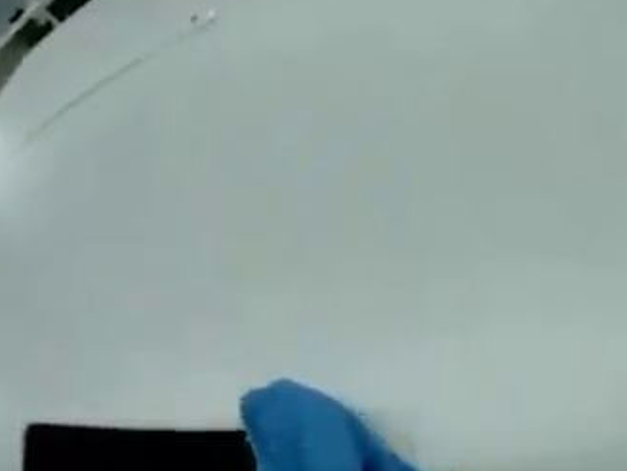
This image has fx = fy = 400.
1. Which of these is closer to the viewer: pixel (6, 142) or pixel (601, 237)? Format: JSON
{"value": "pixel (601, 237)"}
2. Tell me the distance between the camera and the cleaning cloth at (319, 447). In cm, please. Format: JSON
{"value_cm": 9.9}
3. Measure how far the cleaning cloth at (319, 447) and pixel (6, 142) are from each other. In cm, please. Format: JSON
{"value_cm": 64.5}
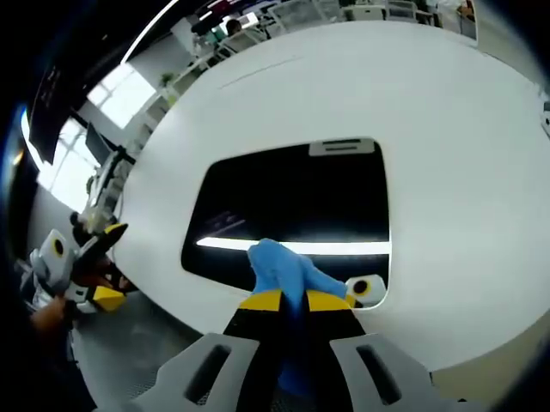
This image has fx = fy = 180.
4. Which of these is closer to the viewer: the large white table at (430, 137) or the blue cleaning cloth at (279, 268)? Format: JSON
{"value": "blue cleaning cloth"}
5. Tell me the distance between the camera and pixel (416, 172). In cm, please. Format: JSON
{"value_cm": 13.6}
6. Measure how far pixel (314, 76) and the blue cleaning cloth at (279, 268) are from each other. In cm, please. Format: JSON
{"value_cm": 33.4}
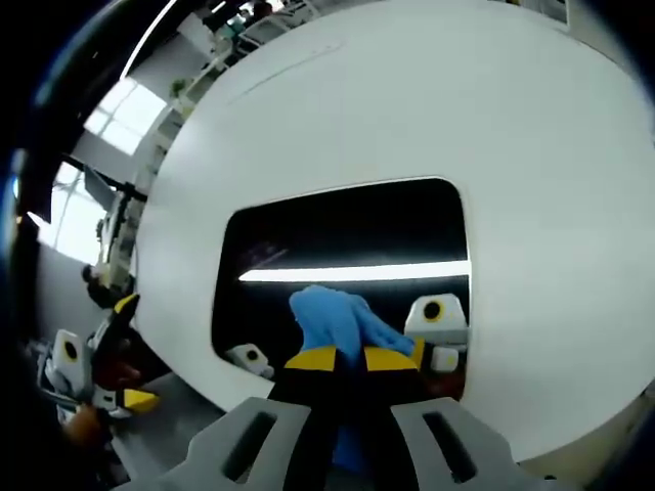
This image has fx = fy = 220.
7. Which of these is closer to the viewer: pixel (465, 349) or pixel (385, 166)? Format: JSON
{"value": "pixel (465, 349)"}
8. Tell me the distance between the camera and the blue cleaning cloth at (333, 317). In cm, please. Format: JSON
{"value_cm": 11.1}
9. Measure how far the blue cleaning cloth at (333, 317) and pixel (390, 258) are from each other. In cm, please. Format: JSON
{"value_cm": 5.5}
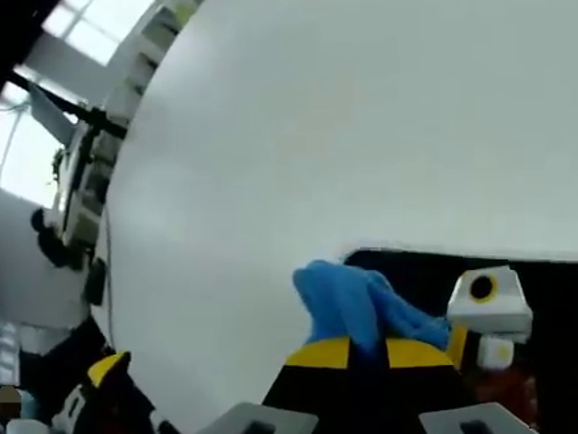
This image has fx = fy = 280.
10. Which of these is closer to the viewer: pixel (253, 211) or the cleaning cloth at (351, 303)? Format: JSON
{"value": "cleaning cloth at (351, 303)"}
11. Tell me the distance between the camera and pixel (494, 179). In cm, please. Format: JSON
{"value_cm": 11.1}
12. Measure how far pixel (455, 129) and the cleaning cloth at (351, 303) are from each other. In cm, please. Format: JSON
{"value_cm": 11.1}
